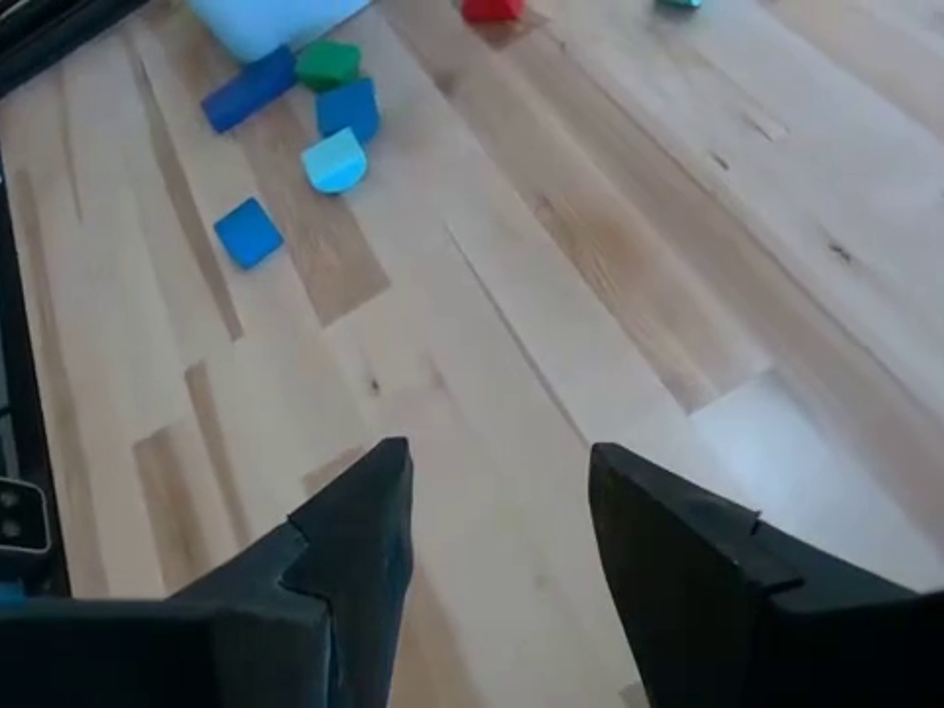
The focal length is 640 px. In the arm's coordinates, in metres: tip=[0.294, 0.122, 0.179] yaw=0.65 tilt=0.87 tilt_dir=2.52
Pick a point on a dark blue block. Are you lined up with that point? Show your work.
Dark blue block: at (347, 109)
Where the gripper would land if lowered vertically: (611, 589)
Gap right in the image ≈ -0.127 m
Gap up in the image ≈ 0.285 m
Image right, in the arm's axes = (cos(yaw), sin(yaw)) = (cos(0.65), sin(0.65)) = (0.796, 0.605)
Image up, in the arm's axes = (-sin(yaw), cos(yaw)) = (-0.605, 0.796)
Move = gap right × image right + gap up × image up = -0.127 × (0.796, 0.605) + 0.285 × (-0.605, 0.796) = (-0.274, 0.150) m
Target = tip + move = (0.294, 0.122) + (-0.274, 0.150) = (0.020, 0.272) m
Length of the move = √((-0.274)² + 0.150²) = 0.312 m
Lined up (within 0.02 m)? 0.312 ≥ 0.02, so no
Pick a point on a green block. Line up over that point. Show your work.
Green block: at (329, 59)
Where the gripper would land if lowered vertically: (611, 589)
Gap right in the image ≈ -0.142 m
Gap up in the image ≈ 0.333 m
Image right, in the arm's axes = (cos(yaw), sin(yaw)) = (cos(0.65), sin(0.65)) = (0.796, 0.605)
Image up, in the arm's axes = (-sin(yaw), cos(yaw)) = (-0.605, 0.796)
Move = gap right × image right + gap up × image up = -0.142 × (0.796, 0.605) + 0.333 × (-0.605, 0.796) = (-0.314, 0.179) m
Target = tip + move = (0.294, 0.122) + (-0.314, 0.179) = (-0.020, 0.301) m
Length of the move = √((-0.314)² + 0.179²) = 0.361 m
Lined up before moving (within 0.02 m)? 0.361 ≥ 0.02, so no
